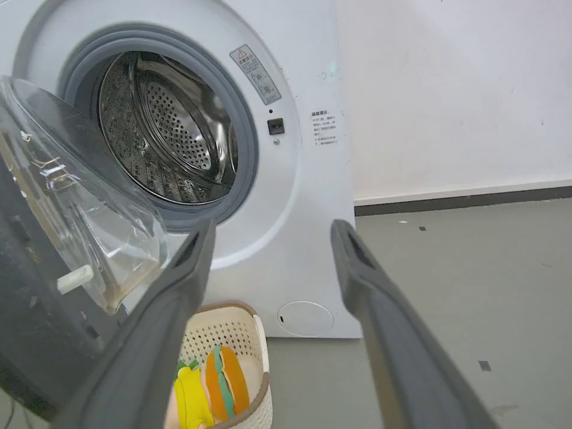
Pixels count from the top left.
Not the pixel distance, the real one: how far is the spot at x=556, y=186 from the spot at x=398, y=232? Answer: 49.4 centimeters
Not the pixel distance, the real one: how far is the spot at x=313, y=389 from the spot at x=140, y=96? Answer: 85.8 centimeters
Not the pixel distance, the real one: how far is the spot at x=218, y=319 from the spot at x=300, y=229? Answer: 27.5 centimeters
